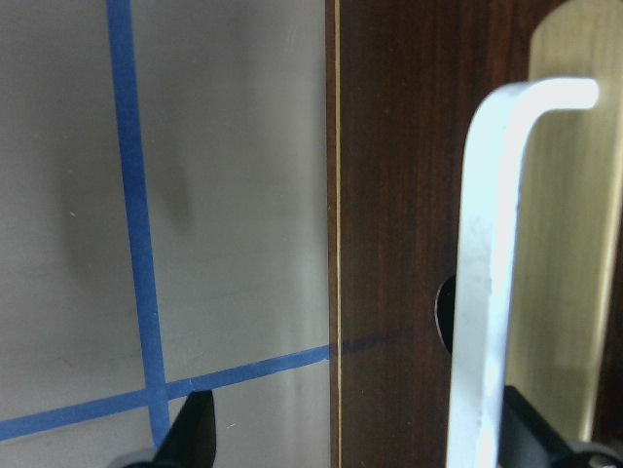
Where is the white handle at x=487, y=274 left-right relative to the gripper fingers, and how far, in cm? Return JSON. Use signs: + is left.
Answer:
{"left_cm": -3.1}
